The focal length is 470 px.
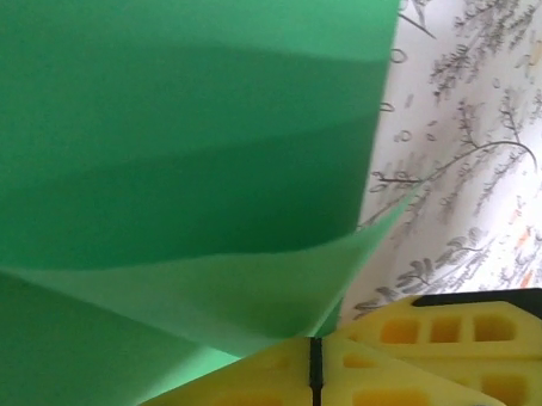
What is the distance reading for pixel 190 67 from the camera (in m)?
0.069

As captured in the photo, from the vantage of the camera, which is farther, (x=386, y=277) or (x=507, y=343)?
(x=386, y=277)

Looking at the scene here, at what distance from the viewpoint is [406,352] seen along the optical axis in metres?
0.113

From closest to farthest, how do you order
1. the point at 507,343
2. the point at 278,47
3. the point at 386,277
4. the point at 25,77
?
the point at 25,77
the point at 278,47
the point at 507,343
the point at 386,277

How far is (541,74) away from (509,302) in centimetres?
9.9

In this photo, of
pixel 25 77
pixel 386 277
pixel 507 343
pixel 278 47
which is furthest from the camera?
pixel 386 277

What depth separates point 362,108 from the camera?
3.99 inches

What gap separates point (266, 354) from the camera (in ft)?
0.270

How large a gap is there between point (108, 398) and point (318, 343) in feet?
0.126

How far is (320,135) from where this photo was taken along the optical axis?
0.314 feet

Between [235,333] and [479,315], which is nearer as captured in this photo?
[235,333]

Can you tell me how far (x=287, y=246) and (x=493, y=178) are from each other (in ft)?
0.374

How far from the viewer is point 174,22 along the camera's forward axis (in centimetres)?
6.5

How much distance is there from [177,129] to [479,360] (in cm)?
8.5

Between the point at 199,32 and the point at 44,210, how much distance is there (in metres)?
0.033

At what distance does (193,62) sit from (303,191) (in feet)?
0.130

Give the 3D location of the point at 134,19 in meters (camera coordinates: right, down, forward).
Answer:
(-0.018, -0.024, 0.061)

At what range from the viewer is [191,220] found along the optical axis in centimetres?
8.1

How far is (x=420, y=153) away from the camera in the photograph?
0.422 feet

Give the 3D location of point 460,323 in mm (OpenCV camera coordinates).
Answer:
(49, 31, 118)

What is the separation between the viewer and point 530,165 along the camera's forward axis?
205 mm

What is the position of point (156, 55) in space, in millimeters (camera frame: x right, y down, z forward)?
(-16, -20, 65)
